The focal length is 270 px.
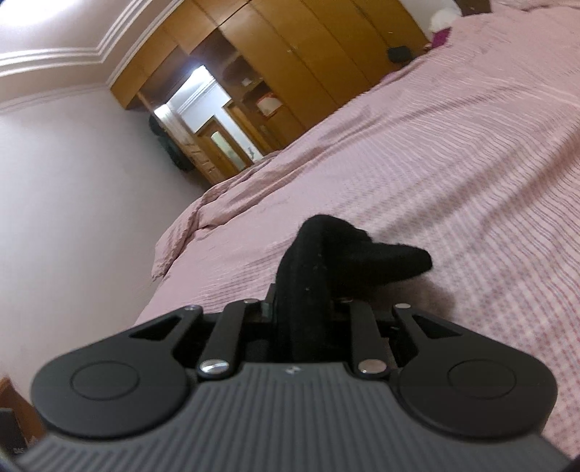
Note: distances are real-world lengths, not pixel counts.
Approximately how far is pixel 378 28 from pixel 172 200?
8.950ft

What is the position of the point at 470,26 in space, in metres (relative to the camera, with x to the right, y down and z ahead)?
(0.751, -0.855, 0.721)

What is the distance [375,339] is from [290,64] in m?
2.736

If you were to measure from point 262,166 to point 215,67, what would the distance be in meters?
2.401

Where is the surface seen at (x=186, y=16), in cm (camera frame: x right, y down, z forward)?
(-112.5, -218.4, 199.4)

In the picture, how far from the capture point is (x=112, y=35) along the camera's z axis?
1683mm

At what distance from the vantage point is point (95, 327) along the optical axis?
1.340 metres

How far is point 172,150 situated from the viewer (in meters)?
2.709

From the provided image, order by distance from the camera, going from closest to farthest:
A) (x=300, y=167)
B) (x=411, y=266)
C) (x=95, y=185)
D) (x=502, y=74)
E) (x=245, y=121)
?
(x=411, y=266) < (x=502, y=74) < (x=300, y=167) < (x=95, y=185) < (x=245, y=121)

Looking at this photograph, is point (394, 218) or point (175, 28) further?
point (175, 28)

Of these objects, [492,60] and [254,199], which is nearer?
[492,60]

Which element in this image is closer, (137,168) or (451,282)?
(451,282)

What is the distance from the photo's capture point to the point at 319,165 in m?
0.747

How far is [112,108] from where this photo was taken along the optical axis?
2322 mm

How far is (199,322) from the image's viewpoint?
8.1 centimetres

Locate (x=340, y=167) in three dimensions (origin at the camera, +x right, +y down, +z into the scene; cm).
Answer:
(10.3, -13.5, 60.0)

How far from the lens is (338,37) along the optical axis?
2.102 meters

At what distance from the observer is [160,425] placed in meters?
0.036

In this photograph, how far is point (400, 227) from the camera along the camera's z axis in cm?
28.9

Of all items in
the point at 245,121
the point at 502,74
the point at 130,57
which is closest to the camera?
the point at 502,74

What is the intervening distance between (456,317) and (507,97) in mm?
406

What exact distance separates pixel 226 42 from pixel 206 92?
41.10 inches

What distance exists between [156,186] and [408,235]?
107.36 inches
